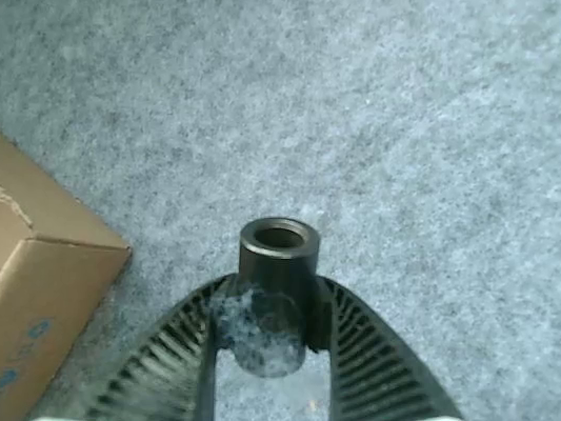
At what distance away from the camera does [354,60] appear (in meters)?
0.178

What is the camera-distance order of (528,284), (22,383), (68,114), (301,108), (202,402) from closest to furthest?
(202,402) → (528,284) → (301,108) → (22,383) → (68,114)

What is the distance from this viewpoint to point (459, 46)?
0.163 m

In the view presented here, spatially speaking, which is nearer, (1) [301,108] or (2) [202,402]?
(2) [202,402]

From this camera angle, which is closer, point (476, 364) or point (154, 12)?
point (476, 364)

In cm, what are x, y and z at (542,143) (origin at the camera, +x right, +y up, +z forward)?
(8.4, 2.1, 14.9)

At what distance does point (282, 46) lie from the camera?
19.1cm

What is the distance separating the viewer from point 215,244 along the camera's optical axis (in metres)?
0.192

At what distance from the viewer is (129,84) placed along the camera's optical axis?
0.220 metres

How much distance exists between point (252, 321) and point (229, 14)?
14.7 cm

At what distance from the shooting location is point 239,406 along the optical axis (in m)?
0.179

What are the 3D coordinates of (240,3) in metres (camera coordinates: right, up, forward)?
(-0.017, 0.088, 0.202)

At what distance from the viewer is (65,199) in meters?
0.216

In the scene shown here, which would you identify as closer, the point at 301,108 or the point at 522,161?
the point at 522,161

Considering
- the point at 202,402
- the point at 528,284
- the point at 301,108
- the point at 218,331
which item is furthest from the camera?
the point at 301,108

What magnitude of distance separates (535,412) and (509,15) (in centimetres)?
12.9

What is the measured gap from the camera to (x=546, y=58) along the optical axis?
0.151m

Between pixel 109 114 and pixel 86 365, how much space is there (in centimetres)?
11.1

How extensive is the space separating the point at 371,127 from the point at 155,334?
0.357ft

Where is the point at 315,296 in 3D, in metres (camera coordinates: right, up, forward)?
(0.008, -0.020, 0.113)

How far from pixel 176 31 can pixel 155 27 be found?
0.012 meters

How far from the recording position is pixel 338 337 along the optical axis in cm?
10.1

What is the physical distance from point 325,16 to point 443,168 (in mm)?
78
